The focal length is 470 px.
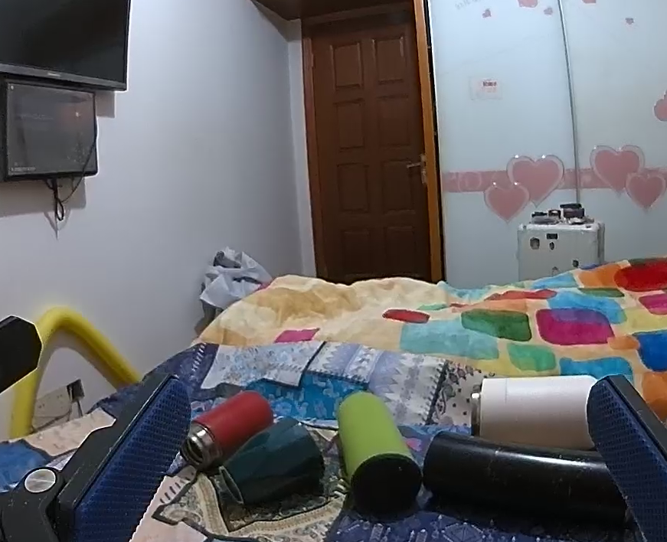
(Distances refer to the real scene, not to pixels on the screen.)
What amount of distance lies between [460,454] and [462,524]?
65 mm

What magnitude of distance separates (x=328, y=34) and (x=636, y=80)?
202.8 centimetres

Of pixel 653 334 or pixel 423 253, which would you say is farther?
pixel 423 253

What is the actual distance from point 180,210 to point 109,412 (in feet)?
4.45

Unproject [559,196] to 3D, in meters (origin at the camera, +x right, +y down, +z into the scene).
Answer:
(1.100, -0.362, 2.114)

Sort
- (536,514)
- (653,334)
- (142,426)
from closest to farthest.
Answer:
(142,426)
(536,514)
(653,334)

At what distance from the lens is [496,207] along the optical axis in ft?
7.36

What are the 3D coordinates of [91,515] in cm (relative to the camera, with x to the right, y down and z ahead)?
(-4.5, 4.5, 7.0)

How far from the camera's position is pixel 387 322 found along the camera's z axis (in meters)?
0.92

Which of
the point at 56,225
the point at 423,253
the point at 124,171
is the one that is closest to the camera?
the point at 56,225

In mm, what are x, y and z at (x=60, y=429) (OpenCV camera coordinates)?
(-483, 278, 698)

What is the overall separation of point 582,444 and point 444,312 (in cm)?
60.1

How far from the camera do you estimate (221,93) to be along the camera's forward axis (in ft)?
7.63

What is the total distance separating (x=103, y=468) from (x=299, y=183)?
10.531 ft

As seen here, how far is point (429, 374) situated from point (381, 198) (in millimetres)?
2380

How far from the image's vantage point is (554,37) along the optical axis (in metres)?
1.97

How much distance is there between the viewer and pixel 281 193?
2999mm

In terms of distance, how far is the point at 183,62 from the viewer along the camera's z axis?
1.99 m

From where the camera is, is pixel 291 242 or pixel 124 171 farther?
pixel 291 242

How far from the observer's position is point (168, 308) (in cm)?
192.8

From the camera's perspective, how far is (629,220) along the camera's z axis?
1990 mm

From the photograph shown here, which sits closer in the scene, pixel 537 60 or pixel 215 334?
pixel 215 334

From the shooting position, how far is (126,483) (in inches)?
3.29
